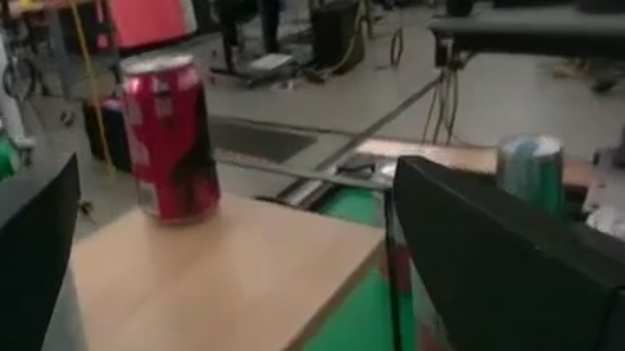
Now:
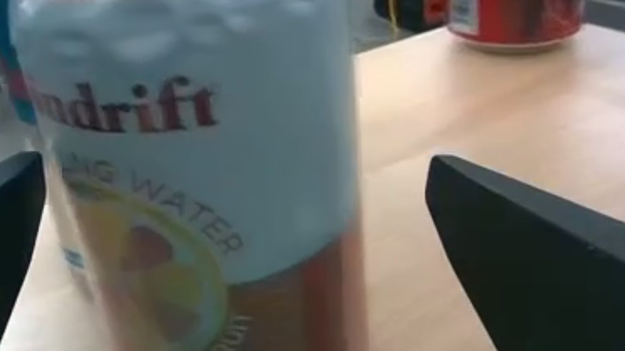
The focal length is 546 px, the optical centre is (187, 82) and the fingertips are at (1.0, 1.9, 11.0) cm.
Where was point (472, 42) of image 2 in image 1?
[158, 220]
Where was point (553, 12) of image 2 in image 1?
[201, 194]
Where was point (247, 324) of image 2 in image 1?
out of view
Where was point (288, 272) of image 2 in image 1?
out of view
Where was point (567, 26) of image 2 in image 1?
[212, 199]
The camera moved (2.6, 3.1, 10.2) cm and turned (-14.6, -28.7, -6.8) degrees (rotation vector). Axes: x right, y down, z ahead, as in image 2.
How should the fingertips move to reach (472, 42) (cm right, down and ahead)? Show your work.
In image 1: (158, 220)
Lens distortion: small
Without the rotation = (158, 220) rotated by (14.6, 28.7, 6.8) degrees = (437, 95)
Shift in y = 95 − 42 = 53 px
Pixels from centre = 95 − 82 = 13 px
Depth = (focal length × move down − pixels from centre × move ahead) ÷ shift = (546 × 3.1 − 13 × 10.2) ÷ 53 = (1692.6 − 132.6) ÷ 53 = 1560 ÷ 53 = 29.4 cm
Right of the camera ≈ 15.5 cm
Down from the camera ≈ -2.1 cm
From the fingertips = (right, down, depth) − fingertips = (15.5, -2.1, 29.4) − (1.0, 1.9, 11.0) = (14.5, -4.0, 18.4) cm
Would closing now pinch that exact spot? no
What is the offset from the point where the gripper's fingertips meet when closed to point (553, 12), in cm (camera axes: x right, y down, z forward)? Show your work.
In image 1: (201, 194)
Lens distortion: small
Without the rotation = (201, 194) rotated by (14.6, 28.7, 6.8) degrees = (494, 76)
Shift in y = 76 − 12 = 64 px
Pixels from centre = 76 − 82 = -6 px
Depth = (focal length × move down − pixels from centre × move ahead) ÷ shift = (546 × 3.1 − (-6) × 10.2) ÷ 64 = (1692.6 − (-61.2)) ÷ 64 = 1753.8 ÷ 64 = 27.4 cm
Right of the camera ≈ 18.6 cm
Down from the camera ≈ -3.5 cm
From the fingertips = (right, down, depth) − fingertips = (18.6, -3.5, 27.4) − (1.0, 1.9, 11.0) = (17.6, -5.4, 16.4) cm
Would closing now pinch that exact spot? no
